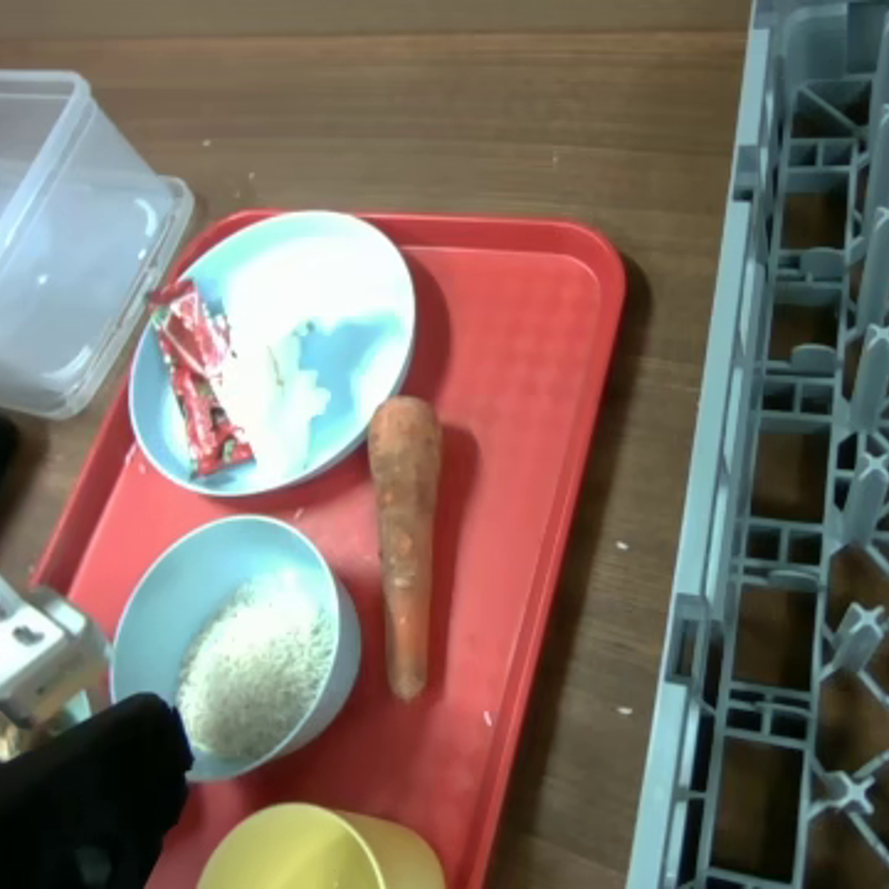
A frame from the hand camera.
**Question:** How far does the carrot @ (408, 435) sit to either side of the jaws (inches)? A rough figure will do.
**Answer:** 3 inches left

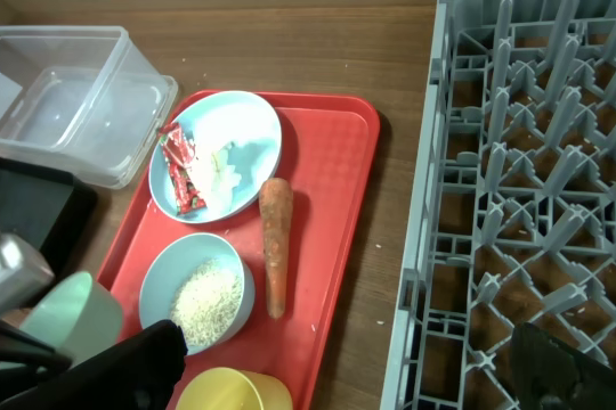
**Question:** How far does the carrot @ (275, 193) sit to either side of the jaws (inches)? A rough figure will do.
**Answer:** 3 inches left

